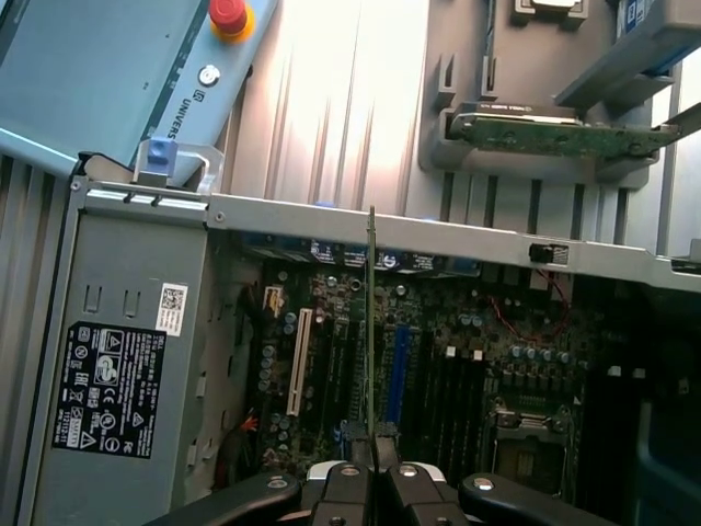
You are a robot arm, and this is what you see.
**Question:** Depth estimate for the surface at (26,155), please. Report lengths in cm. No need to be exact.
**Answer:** 36 cm

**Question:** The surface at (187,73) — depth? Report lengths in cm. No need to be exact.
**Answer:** 36 cm

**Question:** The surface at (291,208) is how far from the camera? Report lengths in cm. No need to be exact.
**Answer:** 22 cm

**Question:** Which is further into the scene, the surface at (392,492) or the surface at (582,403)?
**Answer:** the surface at (582,403)

